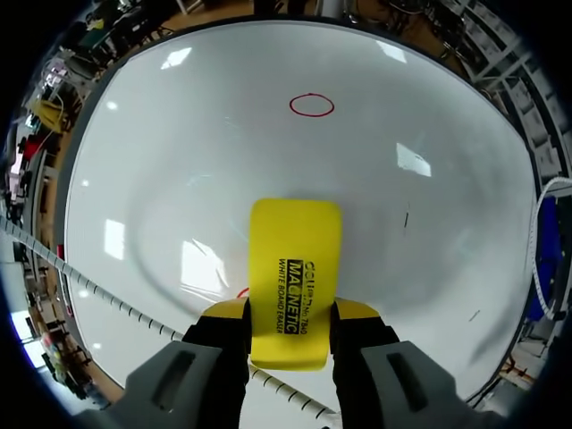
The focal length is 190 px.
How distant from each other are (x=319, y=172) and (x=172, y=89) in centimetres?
18.1

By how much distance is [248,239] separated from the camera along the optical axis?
0.411 feet

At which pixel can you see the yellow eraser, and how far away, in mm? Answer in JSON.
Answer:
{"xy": [295, 277], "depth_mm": 89}

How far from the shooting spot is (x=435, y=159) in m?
0.12

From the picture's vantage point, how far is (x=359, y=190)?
4.94 inches

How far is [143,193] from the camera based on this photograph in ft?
0.42

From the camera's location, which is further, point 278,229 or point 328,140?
point 328,140

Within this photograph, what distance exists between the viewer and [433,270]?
4.72 inches

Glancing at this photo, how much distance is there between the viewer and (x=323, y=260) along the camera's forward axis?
9.0 centimetres

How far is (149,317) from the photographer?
0.402 feet

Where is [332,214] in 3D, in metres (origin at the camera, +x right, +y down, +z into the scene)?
(0.021, -0.002, 0.092)

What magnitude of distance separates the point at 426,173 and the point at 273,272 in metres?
0.14

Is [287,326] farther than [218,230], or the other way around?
[218,230]

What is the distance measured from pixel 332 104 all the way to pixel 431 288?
174mm

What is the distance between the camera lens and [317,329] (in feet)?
0.28

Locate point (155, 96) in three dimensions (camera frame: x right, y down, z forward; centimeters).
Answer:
(-15.4, -14.0, 13.8)

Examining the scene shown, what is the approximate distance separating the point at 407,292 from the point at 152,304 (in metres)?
0.22
